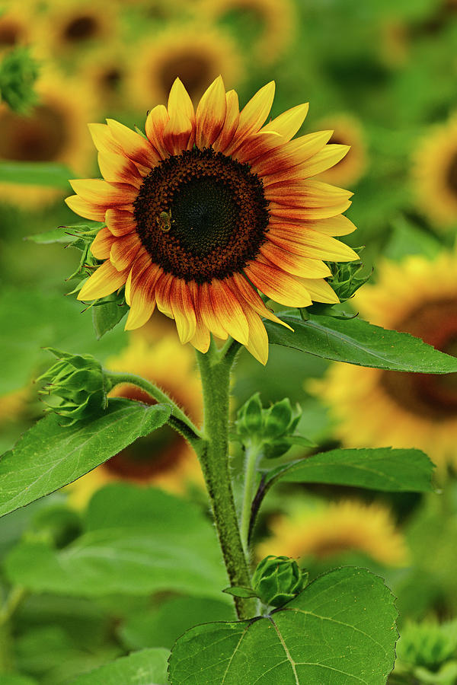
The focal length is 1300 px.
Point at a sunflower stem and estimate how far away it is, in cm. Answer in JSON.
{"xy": [222, 470], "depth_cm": 64.4}
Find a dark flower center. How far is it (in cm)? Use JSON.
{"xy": [201, 215], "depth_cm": 64.2}
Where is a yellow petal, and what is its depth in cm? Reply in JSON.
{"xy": [292, 153], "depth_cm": 61.1}
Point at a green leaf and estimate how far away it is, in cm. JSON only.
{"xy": [128, 549], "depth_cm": 90.6}
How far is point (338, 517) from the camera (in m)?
1.142
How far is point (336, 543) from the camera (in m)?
1.122
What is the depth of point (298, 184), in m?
0.622
